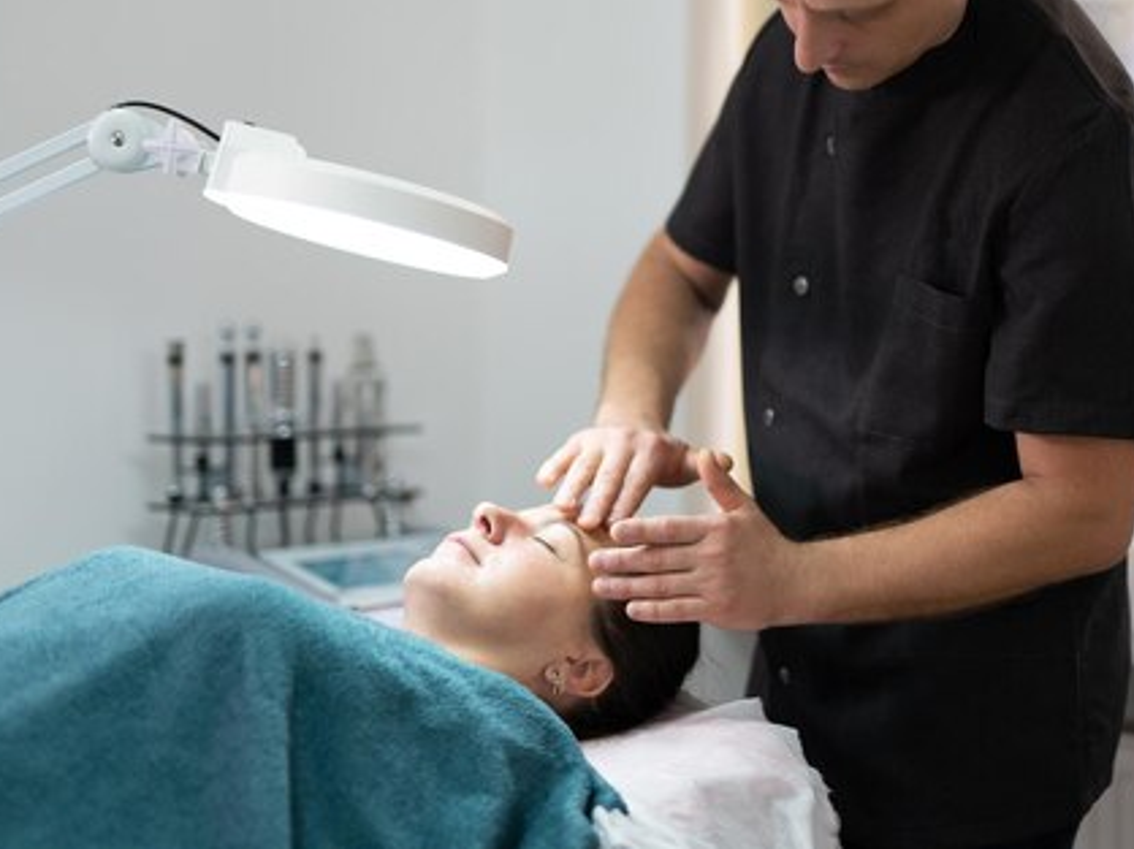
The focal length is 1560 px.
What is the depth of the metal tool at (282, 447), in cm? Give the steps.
Edge pixels: (282, 350), (282, 546)
True size parallel to the image plane ≈ 30.7 cm
Size in the image = 546 − 350 = 196 px
Distance = focal length × true size ÷ size in the image = 1560 × 30.7 ÷ 196 = 244.3 cm
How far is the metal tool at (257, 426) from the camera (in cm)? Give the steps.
Edge pixels: (254, 325), (257, 551)
True size parallel to the image plane ≈ 35.5 cm
Size in the image = √((257 − 254)² + (551 − 325)²) = 226 px
Distance = focal length × true size ÷ size in the image = 1560 × 35.5 ÷ 226 = 245.0 cm
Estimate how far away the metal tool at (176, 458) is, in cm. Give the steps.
Edge pixels: (177, 340), (173, 551)
True size parallel to the image plane ≈ 32.1 cm
Size in the image = √((177 − 173)² + (551 − 340)²) = 211 px
Distance = focal length × true size ÷ size in the image = 1560 × 32.1 ÷ 211 = 237.3 cm
